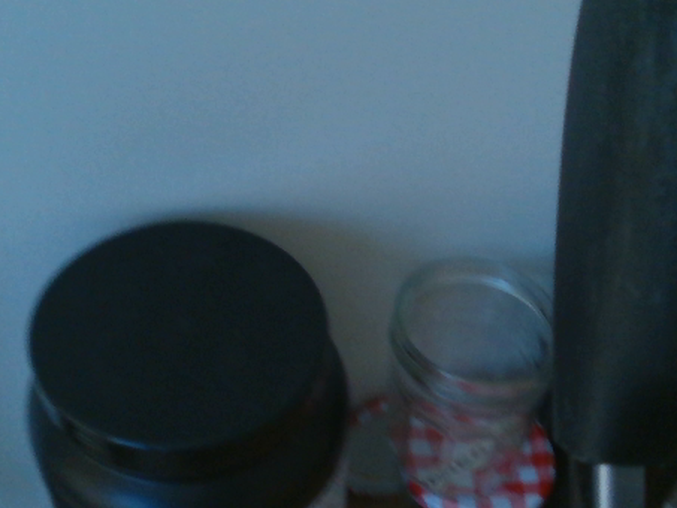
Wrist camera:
[request] In the actual world, the checked lid at (x=481, y=504) is how far from the spot at (x=404, y=106)?
[reply] 20.4 cm
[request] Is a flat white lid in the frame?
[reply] No
